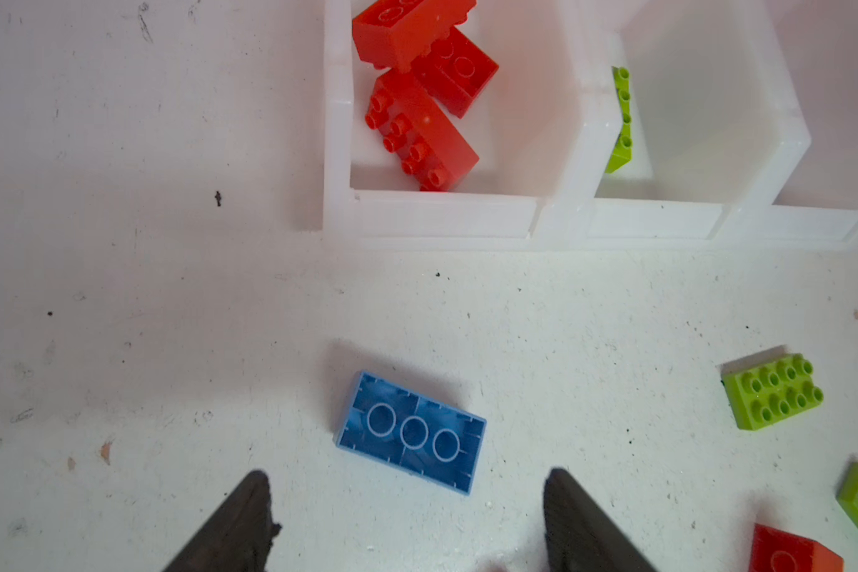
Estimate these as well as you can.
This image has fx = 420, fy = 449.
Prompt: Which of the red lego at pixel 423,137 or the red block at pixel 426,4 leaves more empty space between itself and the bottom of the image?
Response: the red block

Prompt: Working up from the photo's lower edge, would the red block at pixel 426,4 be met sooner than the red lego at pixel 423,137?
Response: no

